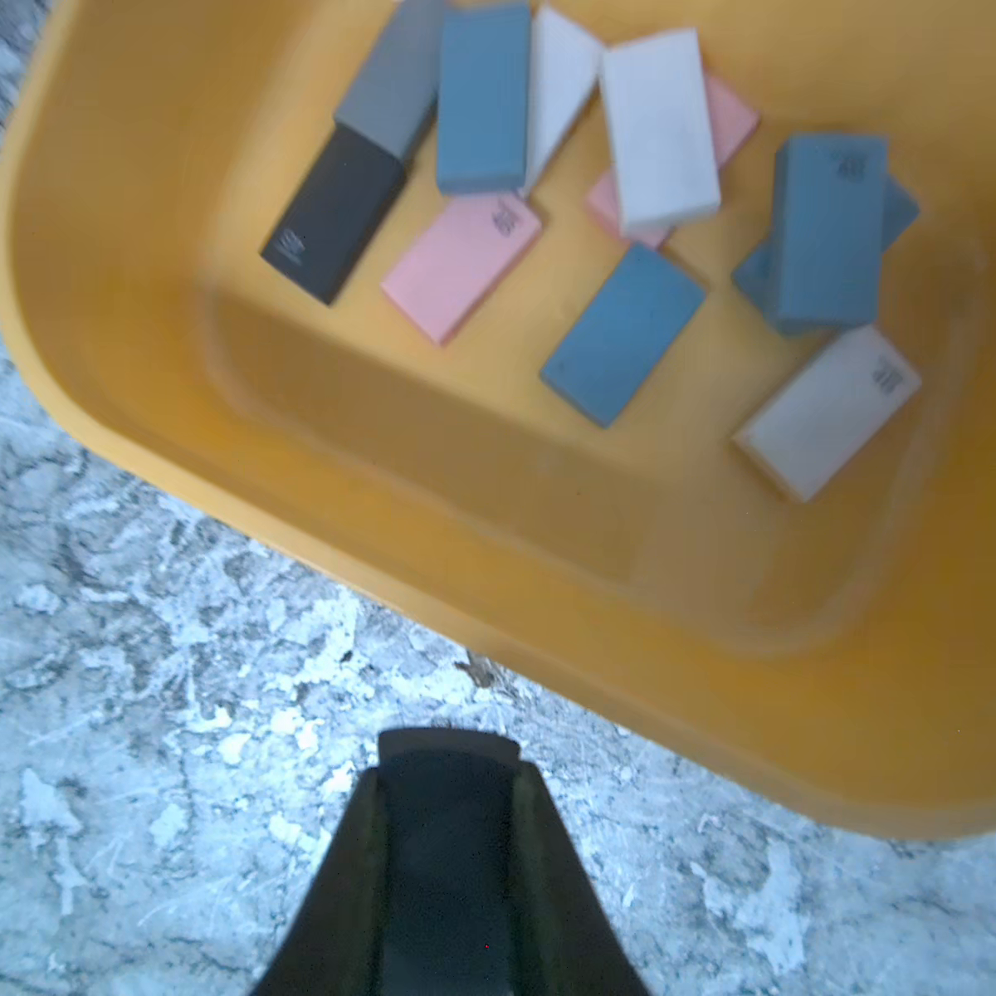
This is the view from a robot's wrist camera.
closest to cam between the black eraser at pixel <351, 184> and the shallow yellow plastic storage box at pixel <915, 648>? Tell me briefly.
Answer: Looks like the shallow yellow plastic storage box.
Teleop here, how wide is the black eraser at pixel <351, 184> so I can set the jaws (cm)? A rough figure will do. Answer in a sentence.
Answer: My estimate is 3 cm.
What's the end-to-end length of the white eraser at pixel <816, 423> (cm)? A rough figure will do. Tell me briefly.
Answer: About 5 cm.
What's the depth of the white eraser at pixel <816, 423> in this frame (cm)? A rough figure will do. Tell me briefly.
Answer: Looks like 16 cm.
